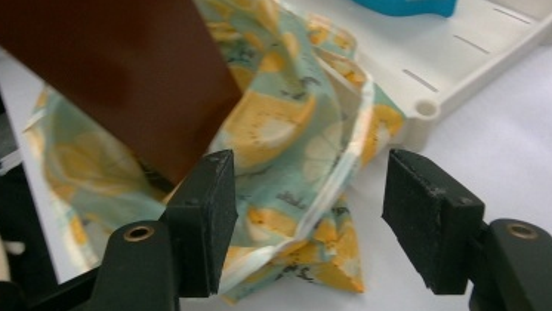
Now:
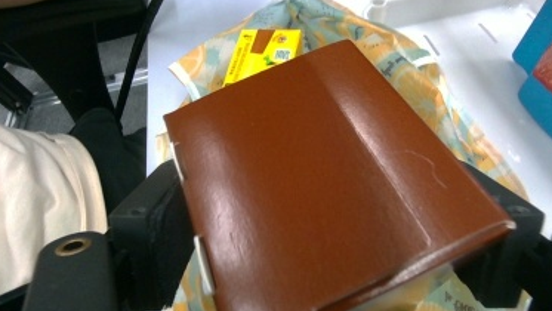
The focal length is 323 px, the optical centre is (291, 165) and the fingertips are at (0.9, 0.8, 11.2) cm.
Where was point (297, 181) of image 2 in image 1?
out of view
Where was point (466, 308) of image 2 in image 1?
[302, 95]
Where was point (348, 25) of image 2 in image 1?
out of view
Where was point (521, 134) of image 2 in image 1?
[353, 16]
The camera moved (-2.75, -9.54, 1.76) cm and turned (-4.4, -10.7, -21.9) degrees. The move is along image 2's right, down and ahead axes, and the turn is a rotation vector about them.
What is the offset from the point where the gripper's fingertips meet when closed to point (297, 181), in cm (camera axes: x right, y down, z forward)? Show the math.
In image 1: out of view, so can't triangulate
Depth by eye ~ 7.5 cm
Right of the camera = (x - centre x) * depth / focal length = (297 - 291) * 7.5 / 323 = 0.1 cm
Down from the camera = (y - centre y) * depth / focal length = (181 - 165) * 7.5 / 323 = 0.4 cm
From the fingertips = (right, down, depth) - fingertips = (0.1, 0.4, 7.5) - (0.9, 0.8, 11.2) = (-0.8, -0.4, -3.7) cm
Between the fingers? maybe
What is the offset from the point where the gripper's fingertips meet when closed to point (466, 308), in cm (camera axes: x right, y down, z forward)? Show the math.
In image 1: (302, 95)
Lens distortion: small
With the camera's turn undone = (302, 95) rotated by (4.4, 10.7, 21.9) degrees = (395, 88)
Parallax in y = 88 - 308 = -220 px
Pixels from centre = 88 - 165 = -77 px
Depth = (focal length * move down - pixels from centre * move ahead) / parallax = (323 * (-9.54) - (-77) * 1.76) / (-220) = (-3081.42 - (-135.52)) / (-220) = -2945.9 / (-220) = 13.4 cm
Right of the camera ~ 7.4 cm
Down from the camera ~ 6.0 cm
From the fingertips = (right, down, depth) - fingertips = (7.4, 6.0, 13.4) - (0.9, 0.8, 11.2) = (6.5, 5.2, 2.2) cm
Between the fingers? no
